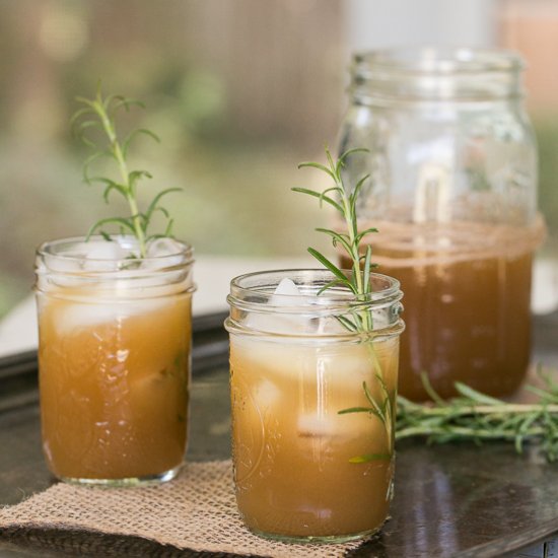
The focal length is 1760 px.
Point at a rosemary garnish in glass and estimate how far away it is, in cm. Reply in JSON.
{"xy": [353, 282], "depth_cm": 78.2}
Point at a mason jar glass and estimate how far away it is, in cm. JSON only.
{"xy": [448, 207], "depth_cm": 99.8}
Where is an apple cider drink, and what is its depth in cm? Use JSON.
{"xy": [311, 404], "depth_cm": 76.0}
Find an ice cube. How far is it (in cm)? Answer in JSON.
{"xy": [163, 253], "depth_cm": 85.7}
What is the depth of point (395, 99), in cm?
101.0
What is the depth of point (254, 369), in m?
0.77
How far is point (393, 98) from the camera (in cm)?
101.0
